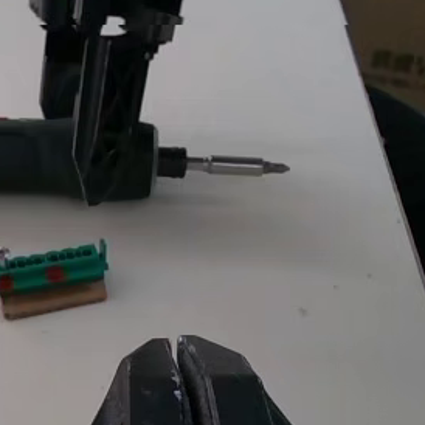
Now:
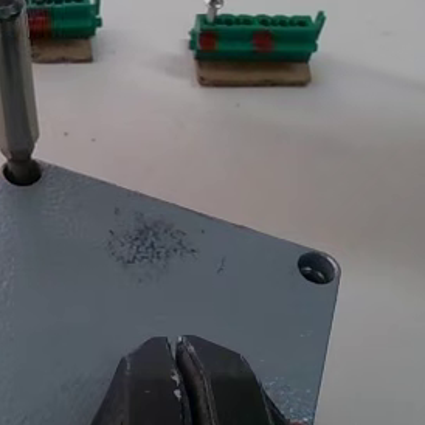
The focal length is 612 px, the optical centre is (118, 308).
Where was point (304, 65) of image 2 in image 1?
[100, 283]
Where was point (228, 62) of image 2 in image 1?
[30, 295]
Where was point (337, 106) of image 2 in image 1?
[133, 314]
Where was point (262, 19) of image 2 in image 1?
[51, 255]
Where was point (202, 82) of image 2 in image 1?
[8, 317]
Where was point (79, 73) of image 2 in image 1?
out of view
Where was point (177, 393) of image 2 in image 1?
on the gripper
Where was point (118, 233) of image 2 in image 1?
out of view
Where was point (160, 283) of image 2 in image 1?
out of view
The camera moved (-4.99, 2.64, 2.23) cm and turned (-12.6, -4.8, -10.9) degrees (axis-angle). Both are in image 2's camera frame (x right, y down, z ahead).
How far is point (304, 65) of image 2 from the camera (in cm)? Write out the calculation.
Match in image 1: (100, 283)
Lens distortion: small
With the camera's turn undone = (100, 283) rotated by (12.6, 4.8, 10.9) degrees = (170, 147)
Shift in x = 170 - 304 = -134 px
Pixels from centre = 170 - 118 = 52 px
Depth = (focal length * move right - pixels from centre * move ahead) / shift = (612 * (-4.99) - 52 * 2.23) / (-134) = (-3053.88 - 115.96) / (-134) = -3169.84 / (-134) = 23.7 cm
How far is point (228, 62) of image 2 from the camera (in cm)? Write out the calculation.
Match in image 1: (30, 295)
Lens distortion: small
With the camera's turn undone = (30, 295) rotated by (12.6, 4.8, 10.9) degrees = (97, 147)
Shift in x = 97 - 228 = -131 px
Pixels from centre = 97 - 118 = -21 px
Depth = (focal length * move right - pixels from centre * move ahead) / shift = (612 * (-4.99) - (-21) * 2.23) / (-131) = (-3053.88 - (-46.83)) / (-131) = -3007.05 / (-131) = 23.0 cm
